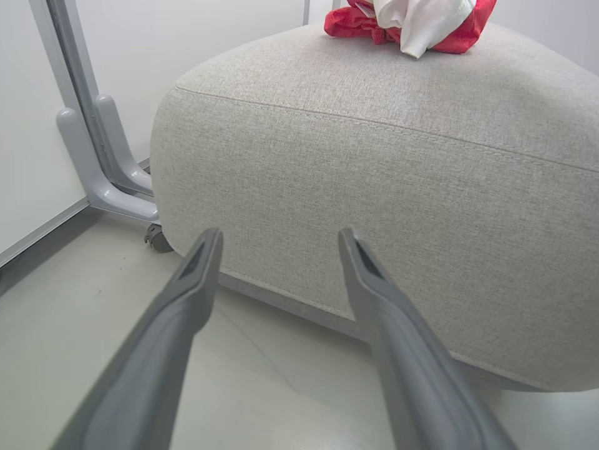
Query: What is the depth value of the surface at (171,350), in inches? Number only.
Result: 2.7
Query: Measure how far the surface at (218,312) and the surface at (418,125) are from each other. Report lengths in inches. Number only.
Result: 15.9
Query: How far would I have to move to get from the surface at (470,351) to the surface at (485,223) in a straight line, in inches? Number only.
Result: 5.9
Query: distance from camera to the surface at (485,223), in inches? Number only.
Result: 9.4
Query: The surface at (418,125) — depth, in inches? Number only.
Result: 9.7
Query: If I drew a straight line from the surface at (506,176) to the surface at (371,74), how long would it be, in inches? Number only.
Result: 5.9
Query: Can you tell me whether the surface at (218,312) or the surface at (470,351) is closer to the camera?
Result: surface at (470,351)
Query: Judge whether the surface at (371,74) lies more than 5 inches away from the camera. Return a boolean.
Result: True
